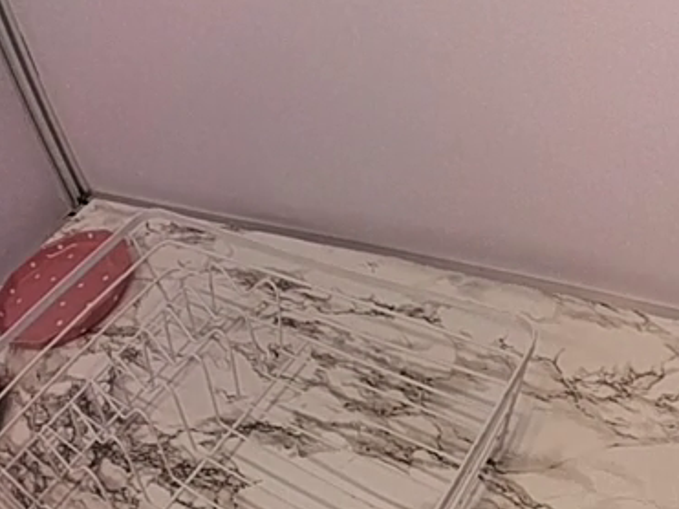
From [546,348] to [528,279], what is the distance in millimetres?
90

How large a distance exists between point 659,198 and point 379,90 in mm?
264

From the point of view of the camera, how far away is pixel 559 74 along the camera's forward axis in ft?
1.508

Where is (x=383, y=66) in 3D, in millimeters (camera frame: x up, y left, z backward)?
(166, -38, -541)

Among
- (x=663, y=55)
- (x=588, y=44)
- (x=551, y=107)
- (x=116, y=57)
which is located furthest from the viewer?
(x=116, y=57)

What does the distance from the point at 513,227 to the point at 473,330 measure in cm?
10.6

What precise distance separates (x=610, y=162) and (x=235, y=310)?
38.8cm

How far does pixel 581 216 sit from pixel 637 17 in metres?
0.192

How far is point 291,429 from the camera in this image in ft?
1.677

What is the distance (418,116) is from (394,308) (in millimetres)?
181

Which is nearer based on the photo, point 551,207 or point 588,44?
point 588,44

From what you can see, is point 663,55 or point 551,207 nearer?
point 663,55

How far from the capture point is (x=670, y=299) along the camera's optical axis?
52.5cm

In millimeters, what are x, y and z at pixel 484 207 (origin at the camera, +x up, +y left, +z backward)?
(44, -136, -582)

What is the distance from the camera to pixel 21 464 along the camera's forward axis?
0.531 m

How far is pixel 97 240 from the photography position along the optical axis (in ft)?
2.530

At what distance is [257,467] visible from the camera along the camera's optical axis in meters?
0.488

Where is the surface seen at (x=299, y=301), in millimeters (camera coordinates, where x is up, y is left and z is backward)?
(-47, 40, -631)

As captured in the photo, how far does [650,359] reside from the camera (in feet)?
1.590

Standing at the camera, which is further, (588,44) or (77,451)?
(77,451)

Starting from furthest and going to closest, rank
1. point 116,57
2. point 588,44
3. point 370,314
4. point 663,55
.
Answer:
point 116,57
point 370,314
point 588,44
point 663,55

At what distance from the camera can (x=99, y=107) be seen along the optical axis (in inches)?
31.35

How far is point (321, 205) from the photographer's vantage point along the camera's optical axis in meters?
0.698
